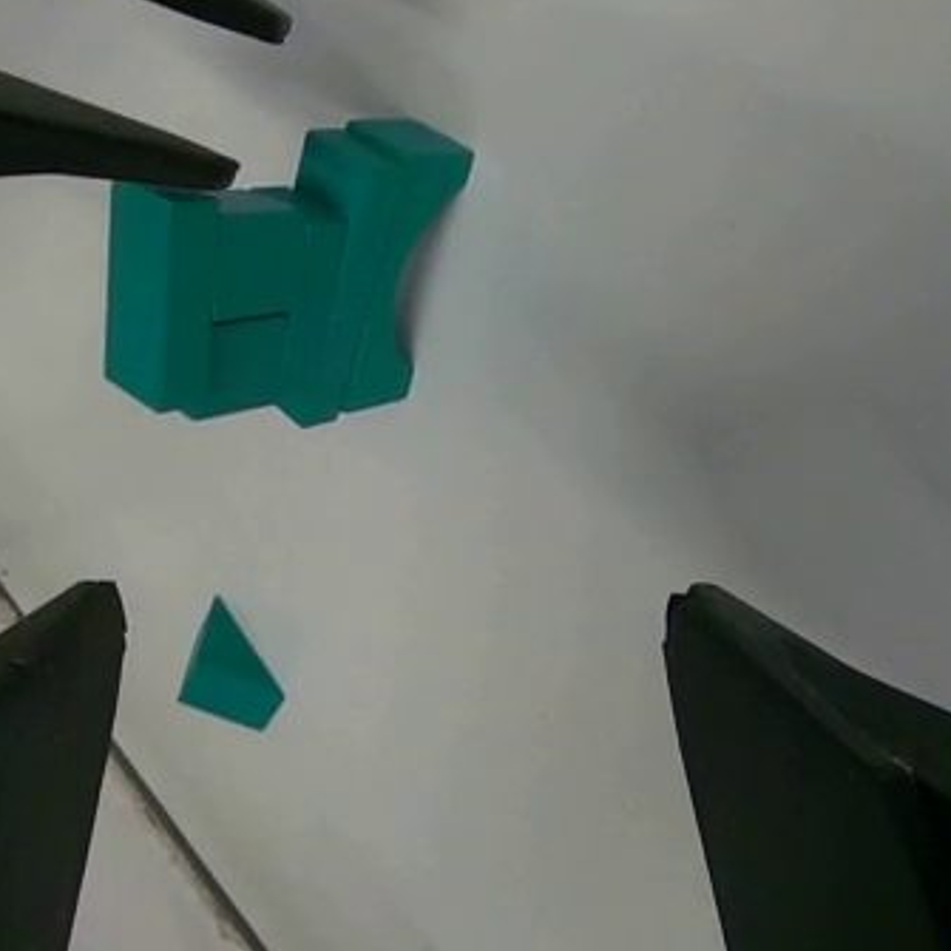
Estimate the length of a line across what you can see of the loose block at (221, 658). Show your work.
Real size ≈ 3.0 cm
Opposite edges: (193, 649), (274, 676)
Size in pixels = sqrt((274 - 193)^2 + (676 - 649)^2) = 85 px
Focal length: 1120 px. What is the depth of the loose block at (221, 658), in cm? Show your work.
Depth = focal length * real size / size in pixels = 1120 * 3.0 / 85 = 39.5 cm
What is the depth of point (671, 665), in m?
0.150
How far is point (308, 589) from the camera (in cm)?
37.6
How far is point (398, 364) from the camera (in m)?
0.314
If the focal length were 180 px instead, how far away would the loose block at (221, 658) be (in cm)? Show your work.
Depth = focal length * real size / size in pixels = 180 * 3.0 / 85 = 6.4 cm
